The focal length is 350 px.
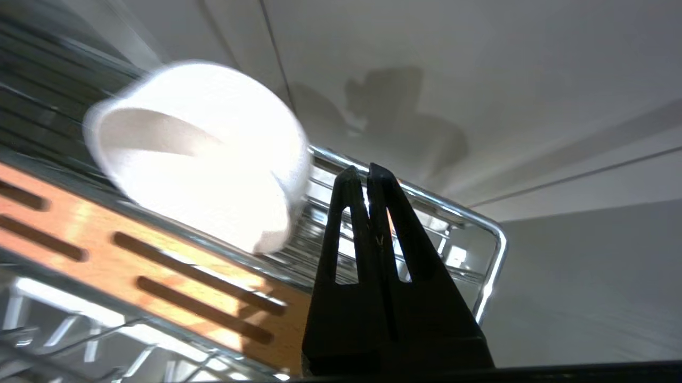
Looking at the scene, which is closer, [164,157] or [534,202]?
[164,157]

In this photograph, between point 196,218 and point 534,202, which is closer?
point 196,218

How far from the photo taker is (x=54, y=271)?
0.682 feet

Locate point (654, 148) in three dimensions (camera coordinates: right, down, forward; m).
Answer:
(0.222, -0.034, 0.244)

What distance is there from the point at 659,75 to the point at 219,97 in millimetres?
237

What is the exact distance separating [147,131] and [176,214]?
0.056 metres

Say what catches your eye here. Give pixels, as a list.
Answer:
- bowl [197,155]
- rack [493,234]

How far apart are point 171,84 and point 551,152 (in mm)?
304

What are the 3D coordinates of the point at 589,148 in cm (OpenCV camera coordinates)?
(20.2, -3.9, 27.9)

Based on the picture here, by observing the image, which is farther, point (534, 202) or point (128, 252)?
point (534, 202)

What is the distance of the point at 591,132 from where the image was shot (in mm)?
261

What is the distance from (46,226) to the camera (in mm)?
209

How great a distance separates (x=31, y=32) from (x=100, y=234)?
0.169 metres

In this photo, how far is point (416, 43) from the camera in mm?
252

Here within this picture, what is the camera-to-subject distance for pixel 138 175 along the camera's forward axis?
220 millimetres

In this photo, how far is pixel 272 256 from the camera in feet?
0.727

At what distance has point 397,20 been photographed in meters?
0.237

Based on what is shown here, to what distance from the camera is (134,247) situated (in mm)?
204
